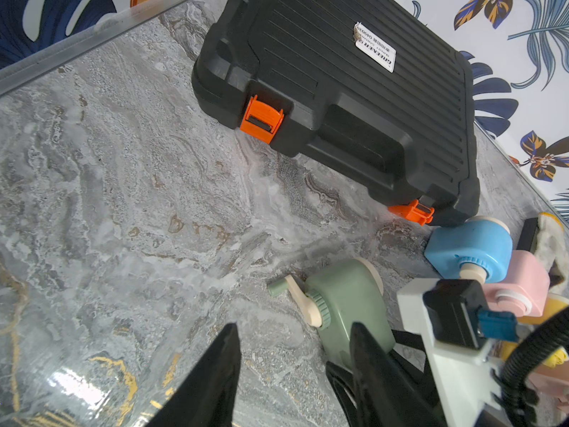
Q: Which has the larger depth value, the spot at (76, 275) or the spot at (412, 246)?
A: Probably the spot at (412, 246).
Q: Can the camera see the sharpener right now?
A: yes
